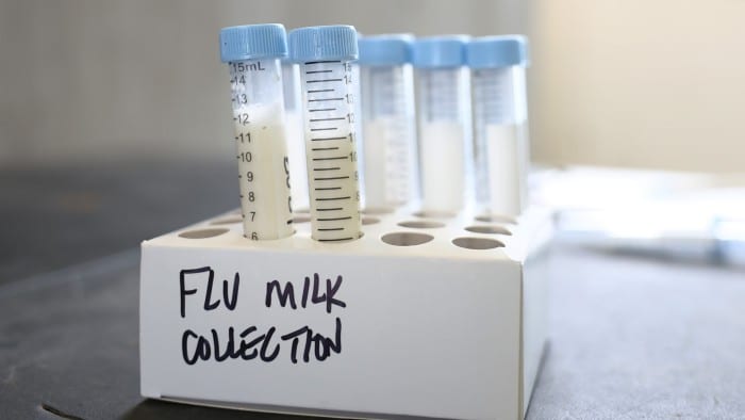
- Give me the width of the white milk sample at 263,172, please. Report lengths in millimeters. No need to be exact. Tell me briefly.
- Somewhere near 17 millimetres.
- Give me a length estimate for the light blue cap at 323,44. Report lengths in millimeters. No need to be exact. Tell me briefly.
- Around 21 millimetres long.
- Work out how far the test tube at 259,127 is from the camera's viewpoint. Report lengths in millimeters. No need to be exact. Tell me briefly.
- The depth is 370 millimetres.
- From the image, estimate how long the circular hole at 406,239 really is. Report lengths in millimeters. No need to be exact. Tell me briefly.
- It's about 18 millimetres long.
- Estimate how far from the lens the white milk sample at 263,172 is. Report lengths in millimeters. No need to be exact. Tell me briefly.
- Estimated at 372 millimetres.
